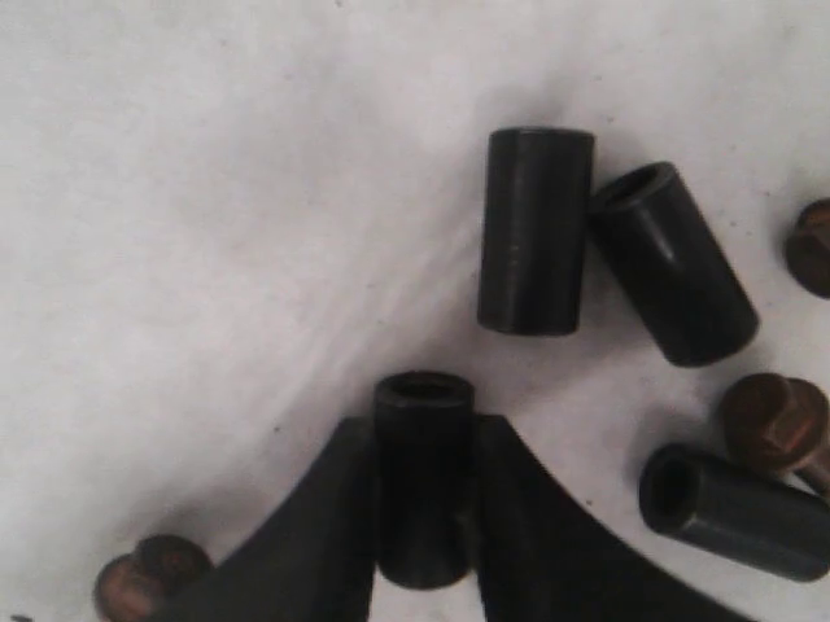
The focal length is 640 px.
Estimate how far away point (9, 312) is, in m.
0.112
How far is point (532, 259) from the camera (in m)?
0.110
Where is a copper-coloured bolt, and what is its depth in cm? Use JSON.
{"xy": [773, 415], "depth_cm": 12.4}
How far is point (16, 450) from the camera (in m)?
0.117
